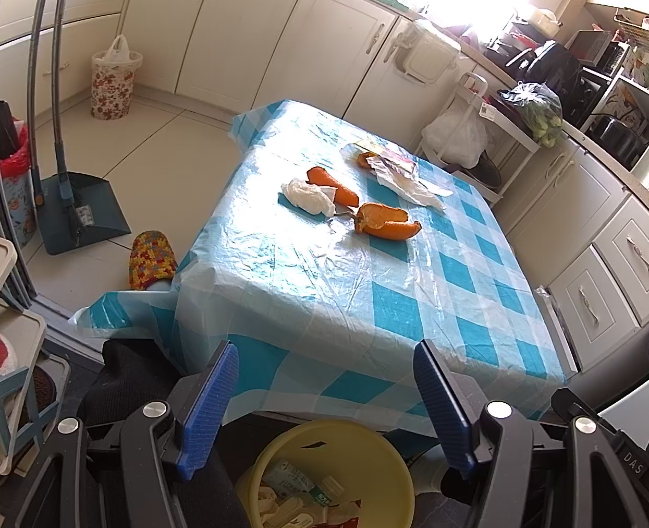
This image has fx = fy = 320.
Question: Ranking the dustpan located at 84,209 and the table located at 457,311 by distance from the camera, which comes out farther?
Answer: the dustpan

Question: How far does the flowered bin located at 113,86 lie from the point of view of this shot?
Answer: 88.9 centimeters

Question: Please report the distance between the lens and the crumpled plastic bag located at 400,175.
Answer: 49.8 centimeters

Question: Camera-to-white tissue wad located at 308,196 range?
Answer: 33.7 centimeters

